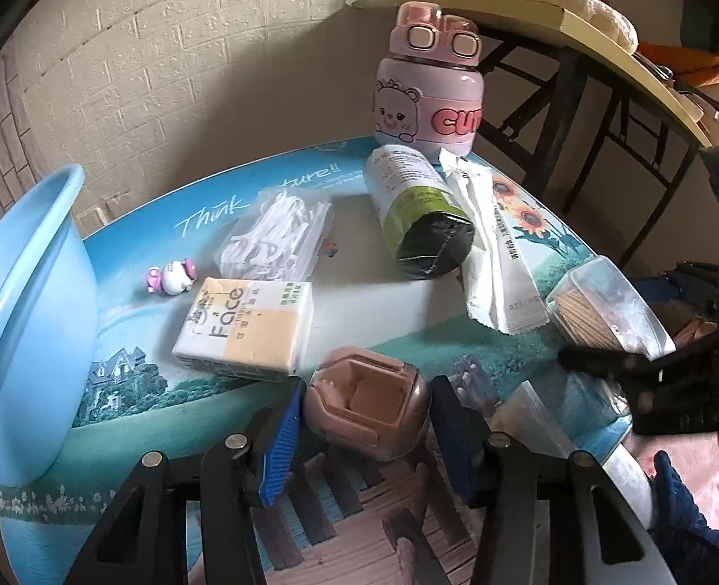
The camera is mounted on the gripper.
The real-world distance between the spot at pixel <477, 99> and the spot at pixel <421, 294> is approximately twenty centimetres.
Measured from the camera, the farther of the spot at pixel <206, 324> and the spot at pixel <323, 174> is the spot at pixel <323, 174>.
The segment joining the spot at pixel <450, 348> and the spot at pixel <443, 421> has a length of six centimetres.
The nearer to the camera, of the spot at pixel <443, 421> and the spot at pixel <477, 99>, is the spot at pixel <443, 421>.
